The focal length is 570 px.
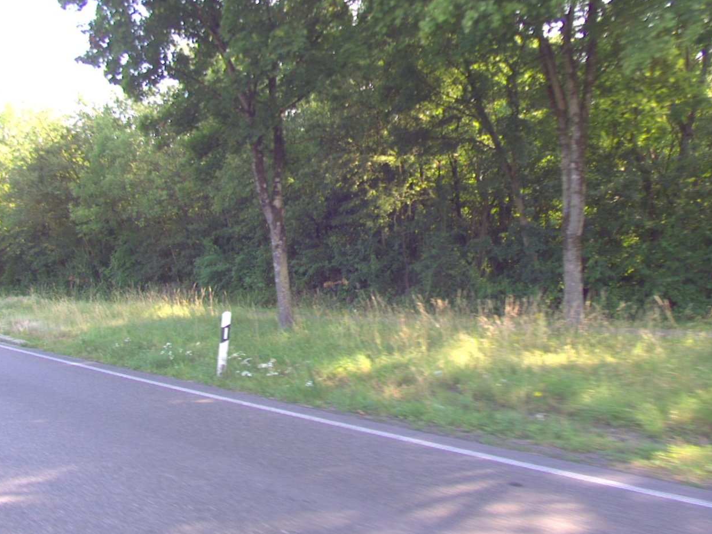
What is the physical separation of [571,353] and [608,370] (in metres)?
1.80

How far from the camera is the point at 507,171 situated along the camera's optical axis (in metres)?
21.8

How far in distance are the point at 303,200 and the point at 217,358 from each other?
508 inches

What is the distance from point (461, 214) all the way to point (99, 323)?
47.3 feet

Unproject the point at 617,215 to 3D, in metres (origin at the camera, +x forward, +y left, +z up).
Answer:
(17.92, -8.10, 1.55)

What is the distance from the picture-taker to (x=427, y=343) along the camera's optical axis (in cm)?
1033

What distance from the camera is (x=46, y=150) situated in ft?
104

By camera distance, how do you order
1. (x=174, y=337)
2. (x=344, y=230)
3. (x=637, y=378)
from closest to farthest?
(x=637, y=378) → (x=174, y=337) → (x=344, y=230)

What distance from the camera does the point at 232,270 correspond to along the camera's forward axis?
2564cm

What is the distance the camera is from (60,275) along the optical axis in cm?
3521

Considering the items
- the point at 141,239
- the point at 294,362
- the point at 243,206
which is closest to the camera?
the point at 294,362

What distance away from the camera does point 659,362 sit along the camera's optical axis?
742cm

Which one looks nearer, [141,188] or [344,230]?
[344,230]

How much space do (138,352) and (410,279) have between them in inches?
517

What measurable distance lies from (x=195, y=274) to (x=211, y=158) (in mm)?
13392

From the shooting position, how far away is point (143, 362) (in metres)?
10.4

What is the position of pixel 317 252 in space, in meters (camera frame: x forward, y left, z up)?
(22.61, 1.52, 0.56)

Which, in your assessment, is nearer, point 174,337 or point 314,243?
point 174,337

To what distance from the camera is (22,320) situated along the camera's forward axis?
17.7m

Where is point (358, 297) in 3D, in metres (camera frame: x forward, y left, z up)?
(22.03, -0.08, -1.14)

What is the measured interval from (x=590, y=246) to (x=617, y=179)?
11.2ft

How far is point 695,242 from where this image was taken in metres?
16.8

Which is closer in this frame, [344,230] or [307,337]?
[307,337]
